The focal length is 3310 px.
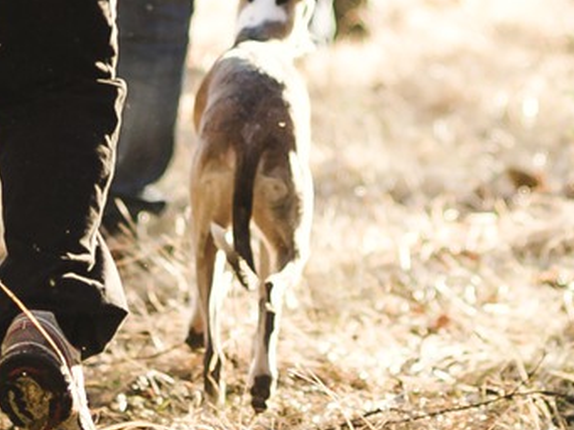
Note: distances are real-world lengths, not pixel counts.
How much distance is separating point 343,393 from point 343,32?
6764 mm

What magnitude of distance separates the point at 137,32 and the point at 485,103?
383 cm

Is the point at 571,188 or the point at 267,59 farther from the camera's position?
the point at 571,188

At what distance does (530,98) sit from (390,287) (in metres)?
3.64

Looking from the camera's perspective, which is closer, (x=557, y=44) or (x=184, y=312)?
(x=184, y=312)

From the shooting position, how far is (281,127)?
6.83 meters

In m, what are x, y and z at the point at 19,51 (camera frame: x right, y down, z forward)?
(-0.47, -0.29, 5.82)

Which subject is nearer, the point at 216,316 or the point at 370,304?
the point at 216,316

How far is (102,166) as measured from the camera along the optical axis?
233 inches

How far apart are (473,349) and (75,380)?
2466mm

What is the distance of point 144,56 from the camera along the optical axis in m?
8.93

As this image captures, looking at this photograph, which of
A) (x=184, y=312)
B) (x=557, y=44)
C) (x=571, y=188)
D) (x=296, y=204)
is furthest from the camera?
(x=557, y=44)

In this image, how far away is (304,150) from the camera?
694cm

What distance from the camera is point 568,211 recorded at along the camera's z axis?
10.2 m

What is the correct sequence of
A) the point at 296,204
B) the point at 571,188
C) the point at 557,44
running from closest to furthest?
the point at 296,204 < the point at 571,188 < the point at 557,44

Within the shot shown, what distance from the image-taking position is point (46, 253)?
580cm

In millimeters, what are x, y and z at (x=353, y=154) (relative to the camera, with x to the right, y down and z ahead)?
(227, -207, 11299)

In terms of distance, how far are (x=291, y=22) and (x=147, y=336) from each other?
961 mm

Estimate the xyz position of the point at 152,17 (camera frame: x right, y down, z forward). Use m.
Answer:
(-0.36, -0.53, 8.85)

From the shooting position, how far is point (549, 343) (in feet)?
26.7

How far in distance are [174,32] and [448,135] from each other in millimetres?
3116

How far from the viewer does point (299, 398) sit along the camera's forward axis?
7299 mm

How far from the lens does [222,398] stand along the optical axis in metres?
7.07
